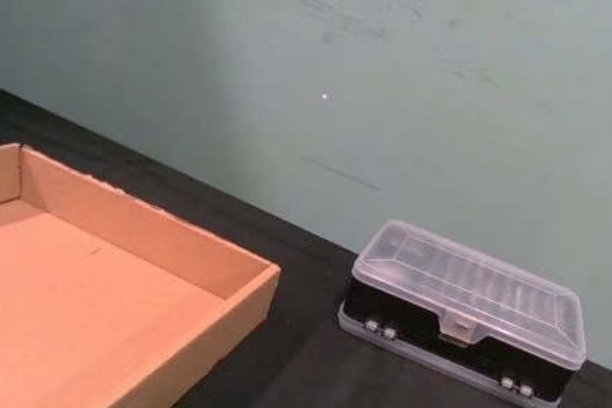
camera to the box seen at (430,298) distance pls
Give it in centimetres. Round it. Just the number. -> 33
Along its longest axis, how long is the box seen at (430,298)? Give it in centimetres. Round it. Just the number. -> 15
